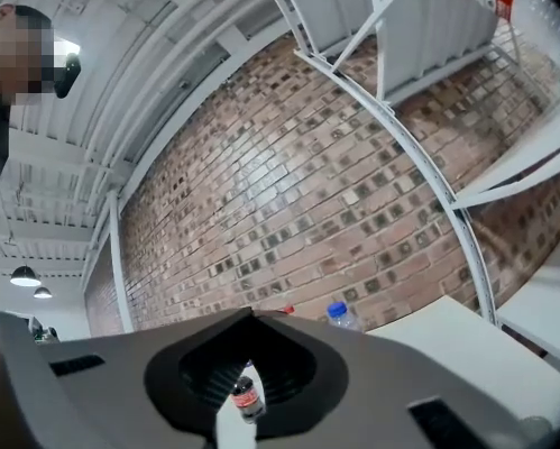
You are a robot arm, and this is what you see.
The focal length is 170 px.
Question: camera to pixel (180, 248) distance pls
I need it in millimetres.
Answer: Roughly 960 millimetres

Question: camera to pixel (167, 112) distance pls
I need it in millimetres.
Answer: Roughly 1397 millimetres

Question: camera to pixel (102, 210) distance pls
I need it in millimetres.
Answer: Roughly 1605 millimetres

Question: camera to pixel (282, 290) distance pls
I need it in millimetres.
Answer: Roughly 669 millimetres

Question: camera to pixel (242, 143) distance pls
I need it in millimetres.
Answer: Roughly 826 millimetres

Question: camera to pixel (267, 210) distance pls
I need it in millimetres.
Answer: Roughly 733 millimetres

